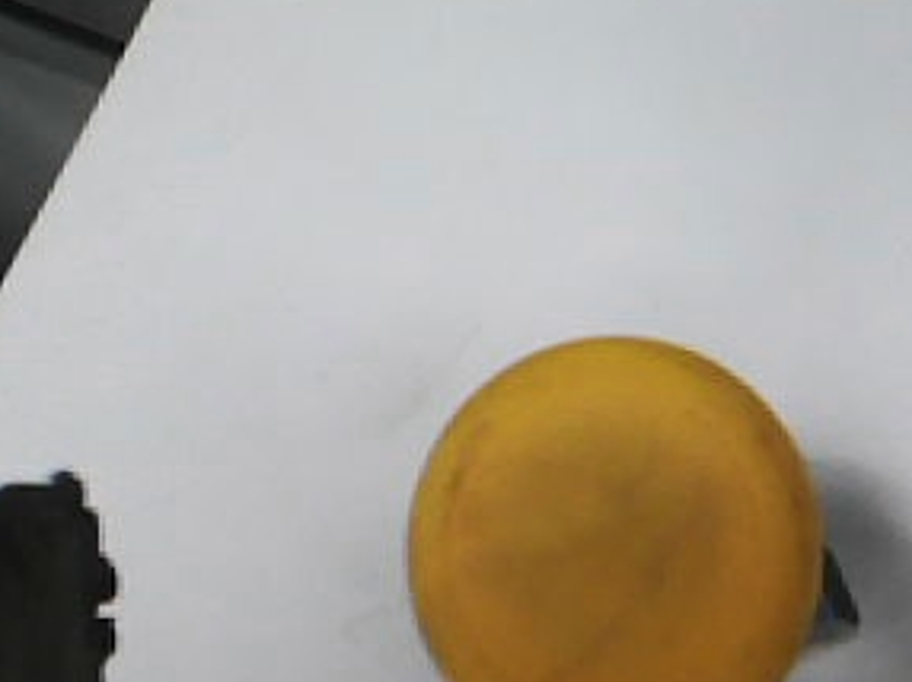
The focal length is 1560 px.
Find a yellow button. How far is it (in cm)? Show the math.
Location: (617, 556)
Edges: (409, 552), (821, 552)
Size in pixels = 821 - 409 = 412 px
True size ~ 3.8 cm
Depth = focal length * true size / size in pixels = 1560 * 3.8 / 412 = 14.4 cm
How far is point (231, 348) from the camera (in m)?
0.23
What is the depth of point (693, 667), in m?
0.14
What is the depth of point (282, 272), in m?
0.24
